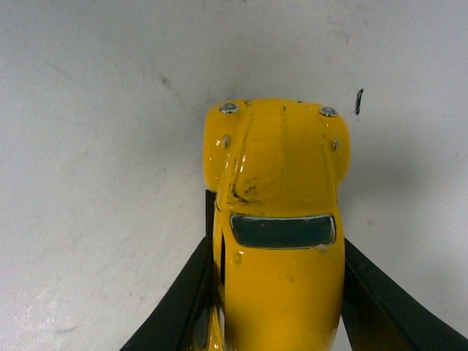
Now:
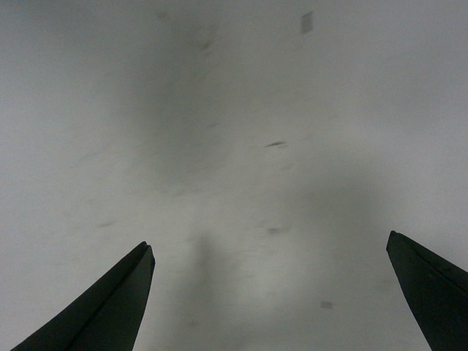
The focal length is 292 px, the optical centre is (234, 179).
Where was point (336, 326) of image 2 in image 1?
out of view
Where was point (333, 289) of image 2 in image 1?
out of view
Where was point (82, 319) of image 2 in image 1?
on the gripper
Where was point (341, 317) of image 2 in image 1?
out of view
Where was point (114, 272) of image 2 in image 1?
on the gripper
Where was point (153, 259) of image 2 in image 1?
on the gripper
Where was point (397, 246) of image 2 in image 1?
on the gripper
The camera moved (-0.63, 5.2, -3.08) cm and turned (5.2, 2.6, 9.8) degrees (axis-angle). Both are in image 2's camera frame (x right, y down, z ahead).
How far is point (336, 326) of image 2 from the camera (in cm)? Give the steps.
In image 1: out of view, so can't triangulate
Depth by eye ≈ 15.4 cm
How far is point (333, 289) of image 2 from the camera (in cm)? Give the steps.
In image 1: out of view, so can't triangulate
Depth by eye ≈ 15.2 cm
